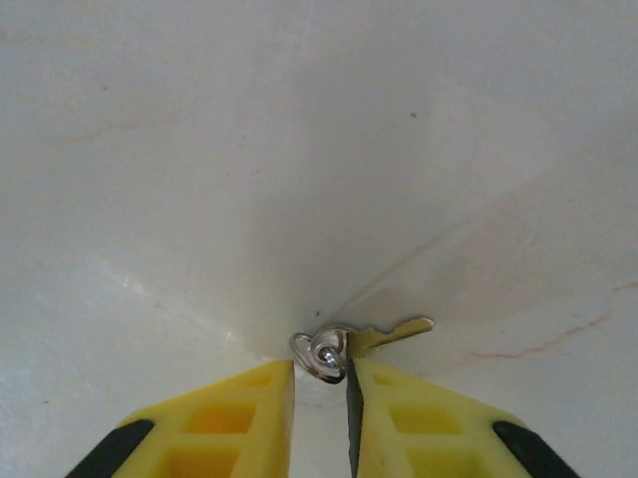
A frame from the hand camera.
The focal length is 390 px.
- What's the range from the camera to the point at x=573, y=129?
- 77 millimeters.
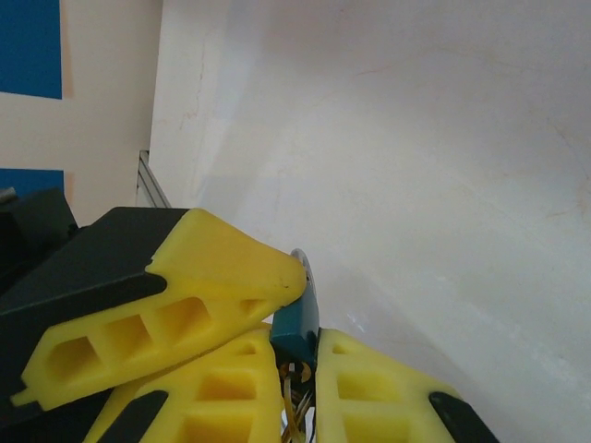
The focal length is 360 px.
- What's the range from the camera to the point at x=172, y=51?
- 499 millimeters.
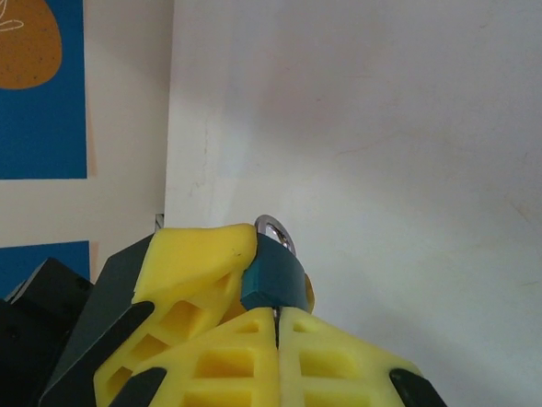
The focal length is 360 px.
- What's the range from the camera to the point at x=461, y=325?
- 166 millimeters.
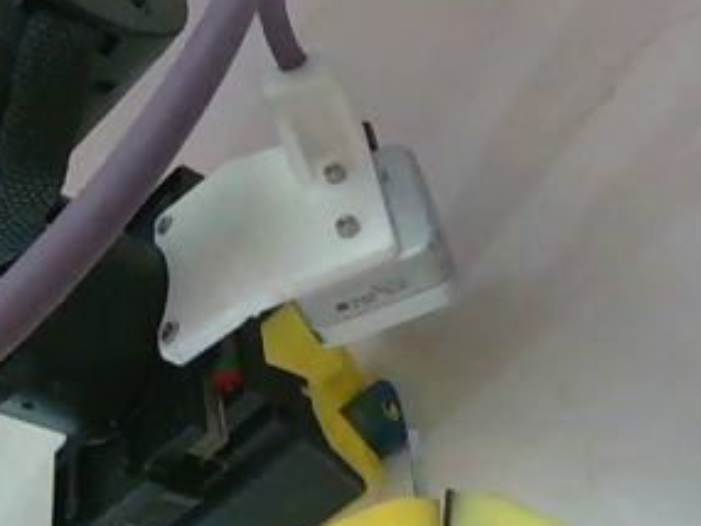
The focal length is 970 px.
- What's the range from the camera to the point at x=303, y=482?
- 275 millimeters.
